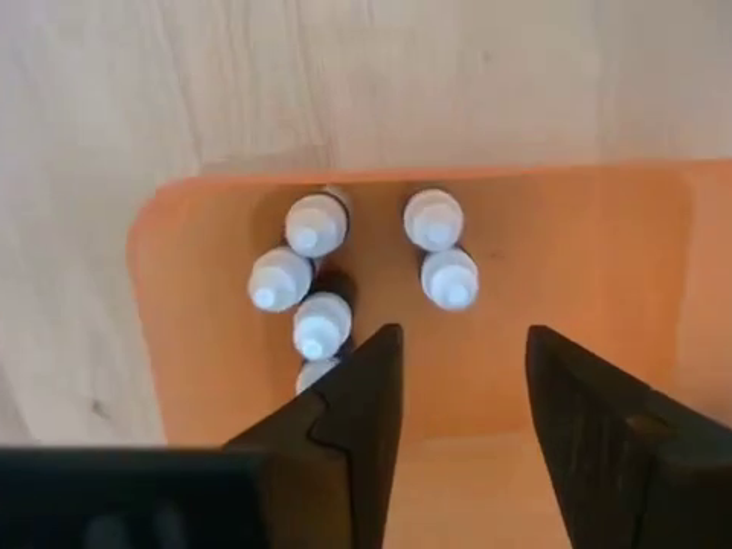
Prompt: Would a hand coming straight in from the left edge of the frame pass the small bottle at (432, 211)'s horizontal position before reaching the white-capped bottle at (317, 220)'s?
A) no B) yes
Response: A) no

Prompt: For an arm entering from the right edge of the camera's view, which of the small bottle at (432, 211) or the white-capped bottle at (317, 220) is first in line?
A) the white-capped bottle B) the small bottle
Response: B) the small bottle

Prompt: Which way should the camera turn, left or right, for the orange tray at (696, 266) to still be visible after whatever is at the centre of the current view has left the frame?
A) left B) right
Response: B) right

